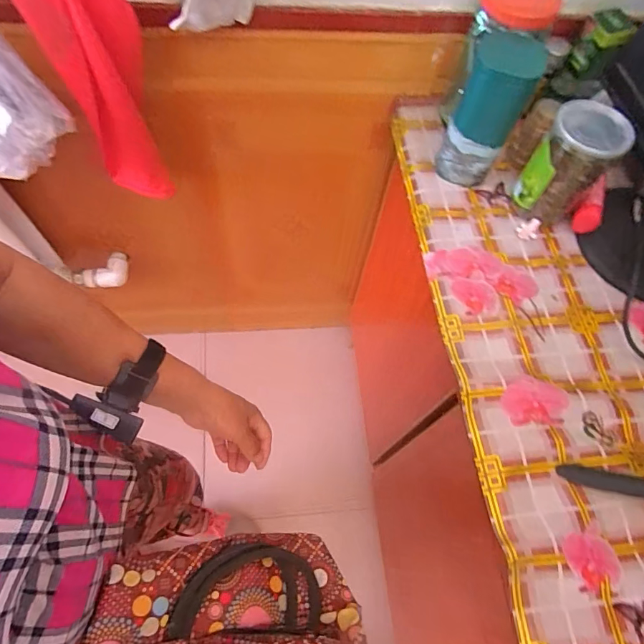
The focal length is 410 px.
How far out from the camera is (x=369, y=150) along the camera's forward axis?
31.19 inches

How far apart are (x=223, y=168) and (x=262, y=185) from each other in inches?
3.21

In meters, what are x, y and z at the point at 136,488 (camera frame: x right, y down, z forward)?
(-0.242, 0.218, 0.513)

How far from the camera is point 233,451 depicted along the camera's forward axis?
51.4 cm

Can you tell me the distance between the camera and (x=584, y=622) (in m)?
0.36

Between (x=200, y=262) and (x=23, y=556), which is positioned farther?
(x=200, y=262)

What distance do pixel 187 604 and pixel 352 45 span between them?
30.11 inches

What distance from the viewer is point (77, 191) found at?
2.735 ft

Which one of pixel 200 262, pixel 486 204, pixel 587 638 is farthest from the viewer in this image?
pixel 200 262

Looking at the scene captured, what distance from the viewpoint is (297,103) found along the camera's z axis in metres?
0.71

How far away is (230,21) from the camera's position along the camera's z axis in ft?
1.90

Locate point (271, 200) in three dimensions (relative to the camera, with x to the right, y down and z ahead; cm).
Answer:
(-10.8, -24.4, 88.7)

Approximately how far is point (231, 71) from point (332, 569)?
2.352 ft

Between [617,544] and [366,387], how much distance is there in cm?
95.4

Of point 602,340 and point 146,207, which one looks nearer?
point 602,340

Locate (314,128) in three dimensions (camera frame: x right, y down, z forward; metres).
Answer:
(-0.015, -0.327, 0.751)

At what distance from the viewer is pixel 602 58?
2.050 feet

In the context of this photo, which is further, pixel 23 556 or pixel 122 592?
pixel 122 592

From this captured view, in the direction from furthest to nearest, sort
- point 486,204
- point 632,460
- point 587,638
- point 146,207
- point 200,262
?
point 200,262 → point 146,207 → point 486,204 → point 632,460 → point 587,638

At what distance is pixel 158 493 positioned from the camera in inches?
23.75

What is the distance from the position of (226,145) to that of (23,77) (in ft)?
1.02

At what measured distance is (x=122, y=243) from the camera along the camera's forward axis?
3.125 feet

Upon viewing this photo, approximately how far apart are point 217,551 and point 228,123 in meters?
0.66
